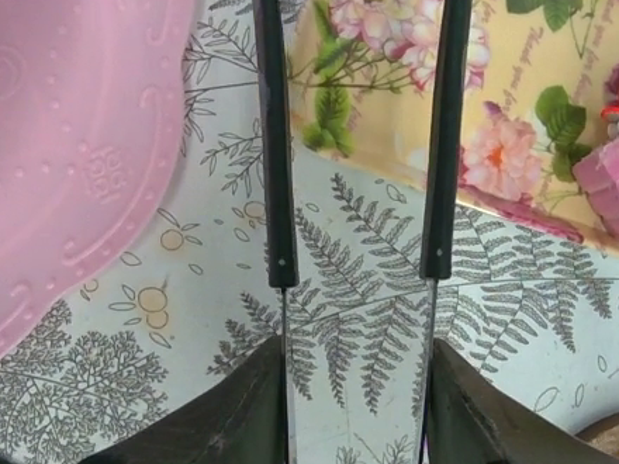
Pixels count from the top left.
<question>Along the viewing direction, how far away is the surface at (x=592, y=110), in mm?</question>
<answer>230 mm, roughly.</answer>
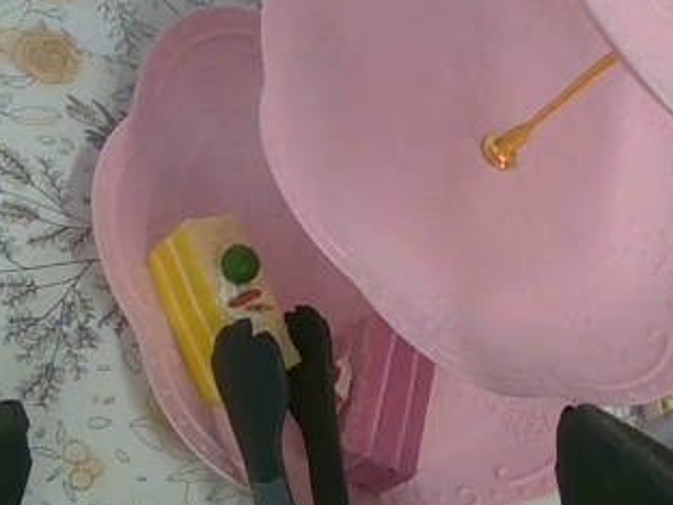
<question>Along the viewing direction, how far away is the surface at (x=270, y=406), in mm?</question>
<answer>315 mm, roughly.</answer>
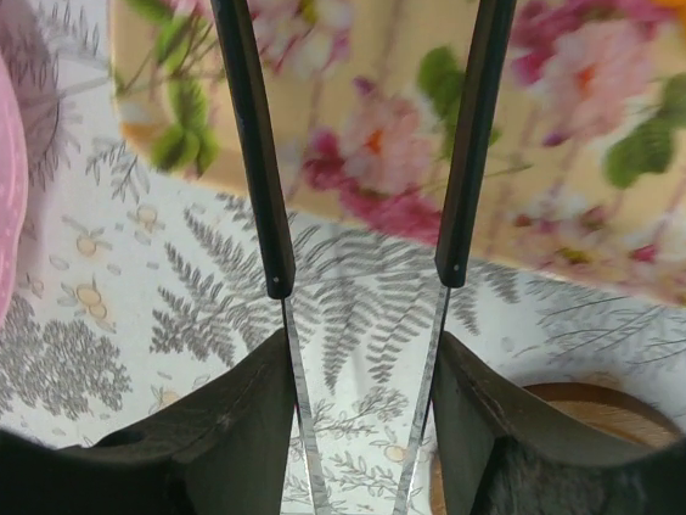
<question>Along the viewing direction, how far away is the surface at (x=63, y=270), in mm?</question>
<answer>228 mm, roughly.</answer>
